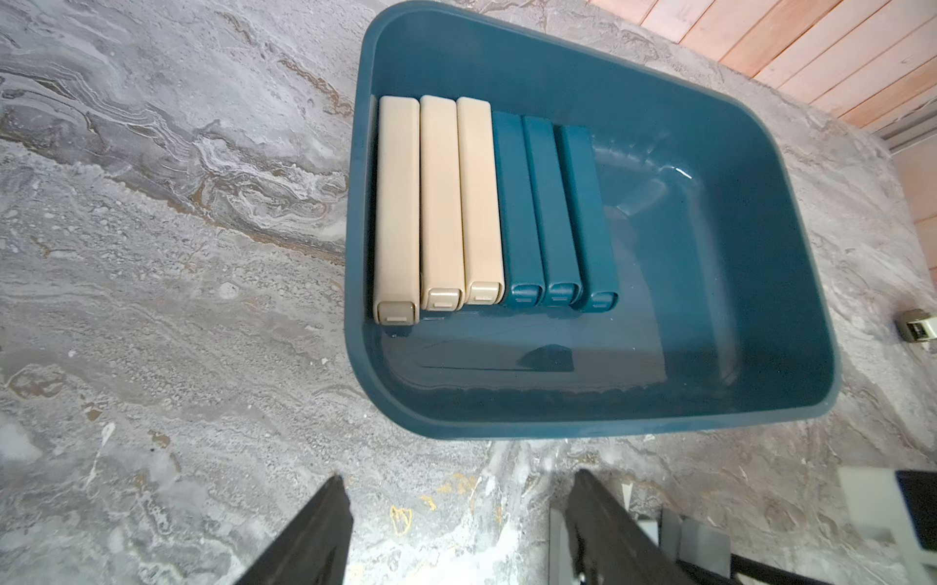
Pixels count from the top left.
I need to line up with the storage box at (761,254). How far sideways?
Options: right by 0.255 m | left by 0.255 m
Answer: right by 0.255 m
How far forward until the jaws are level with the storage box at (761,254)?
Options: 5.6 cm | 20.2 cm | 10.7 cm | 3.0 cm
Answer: 20.2 cm
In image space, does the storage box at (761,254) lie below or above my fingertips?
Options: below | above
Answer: above
